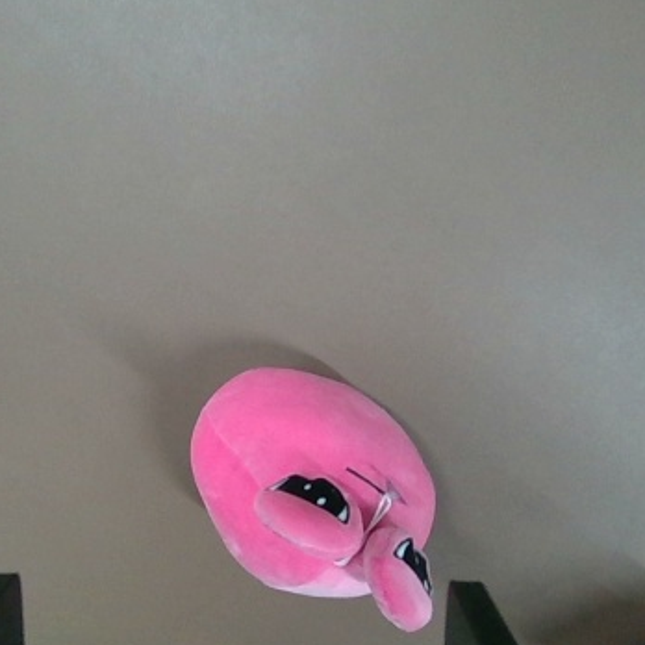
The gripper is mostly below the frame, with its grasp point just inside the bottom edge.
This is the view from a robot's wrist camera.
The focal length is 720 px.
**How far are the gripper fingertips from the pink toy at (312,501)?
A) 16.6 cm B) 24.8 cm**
B

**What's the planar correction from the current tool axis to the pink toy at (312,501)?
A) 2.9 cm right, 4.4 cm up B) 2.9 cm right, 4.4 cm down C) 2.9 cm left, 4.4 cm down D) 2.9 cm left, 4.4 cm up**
B

